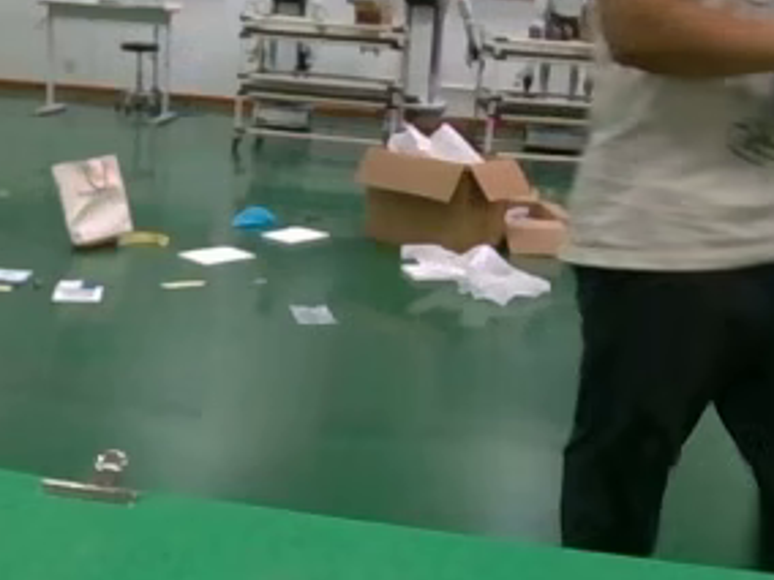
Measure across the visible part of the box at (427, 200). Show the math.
True size ≈ 61.0 cm
Edge pixels: (367, 196), (509, 206)
Size in the image = √((509 - 367)² + (206 - 196)²) = 142 px
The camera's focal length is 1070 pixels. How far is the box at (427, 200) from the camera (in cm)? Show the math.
Depth = focal length · true size / size in the image = 1070 · 61.0 / 142 = 459.6 cm
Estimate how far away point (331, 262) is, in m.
4.255
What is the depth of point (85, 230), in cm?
428.9
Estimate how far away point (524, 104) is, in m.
6.133
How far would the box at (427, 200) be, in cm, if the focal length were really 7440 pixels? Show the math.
Depth = focal length · true size / size in the image = 7440 · 61.0 / 142 = 3196.1 cm
